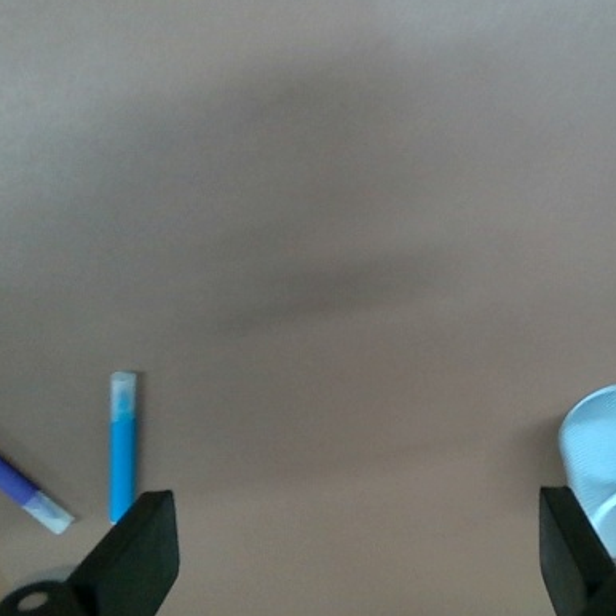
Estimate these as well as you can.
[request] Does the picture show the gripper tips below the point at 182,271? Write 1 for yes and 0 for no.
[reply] 1.
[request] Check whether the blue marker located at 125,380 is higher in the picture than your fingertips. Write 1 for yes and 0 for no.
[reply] 1.
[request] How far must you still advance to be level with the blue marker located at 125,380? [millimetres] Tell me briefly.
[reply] Something like 260 mm.
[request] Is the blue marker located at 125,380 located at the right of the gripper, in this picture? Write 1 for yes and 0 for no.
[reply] 0
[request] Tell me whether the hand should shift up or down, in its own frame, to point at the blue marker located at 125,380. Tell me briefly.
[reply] Go down.
